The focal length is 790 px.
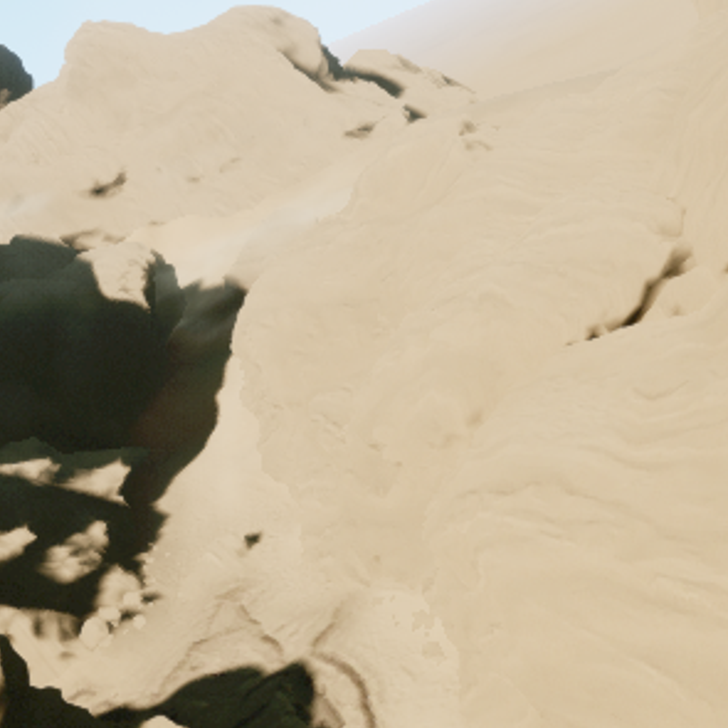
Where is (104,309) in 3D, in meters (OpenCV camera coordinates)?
(-20.90, -4.18, 61.97)

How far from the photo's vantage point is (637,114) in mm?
38317

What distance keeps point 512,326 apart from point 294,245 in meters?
24.4

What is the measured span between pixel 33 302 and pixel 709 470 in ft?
182

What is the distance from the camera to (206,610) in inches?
1536

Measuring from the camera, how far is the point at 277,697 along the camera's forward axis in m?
31.9

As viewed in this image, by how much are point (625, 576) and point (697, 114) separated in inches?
688

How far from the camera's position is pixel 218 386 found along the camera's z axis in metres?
62.6

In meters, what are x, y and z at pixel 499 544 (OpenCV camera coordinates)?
(3.89, 5.42, 23.52)

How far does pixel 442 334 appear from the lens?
31.5 m

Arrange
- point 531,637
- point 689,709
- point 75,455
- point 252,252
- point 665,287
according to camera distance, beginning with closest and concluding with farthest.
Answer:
point 689,709
point 531,637
point 665,287
point 75,455
point 252,252

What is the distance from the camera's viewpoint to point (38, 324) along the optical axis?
62245 mm

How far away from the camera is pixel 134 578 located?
138 ft

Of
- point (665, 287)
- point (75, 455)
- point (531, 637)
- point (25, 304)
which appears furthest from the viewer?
point (25, 304)

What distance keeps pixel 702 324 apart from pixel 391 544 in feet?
55.5

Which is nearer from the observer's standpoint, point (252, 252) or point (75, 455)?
point (75, 455)

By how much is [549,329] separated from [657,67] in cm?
1876

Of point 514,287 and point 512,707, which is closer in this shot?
point 512,707

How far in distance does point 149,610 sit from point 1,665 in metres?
16.5

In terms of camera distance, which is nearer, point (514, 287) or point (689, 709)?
point (689, 709)

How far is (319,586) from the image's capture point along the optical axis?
37826mm

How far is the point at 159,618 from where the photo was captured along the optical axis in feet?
129

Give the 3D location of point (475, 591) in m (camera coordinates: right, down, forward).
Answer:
(3.67, 7.83, 26.81)
